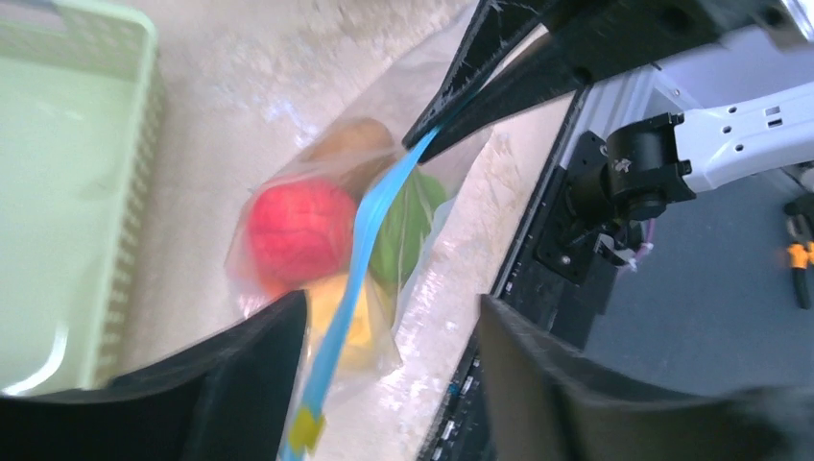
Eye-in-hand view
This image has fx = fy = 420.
How far ahead of the fingertips, along the gripper's axis, is the green basket seen at (80, 79)?
About 9.9 in

How far ahead of the fingertips, along the gripper's axis, is the blue strip seen at (377, 202)?
About 1.4 in

how much to nudge the hand left or right for the green basket seen at (80, 79)
11.0 in to the left

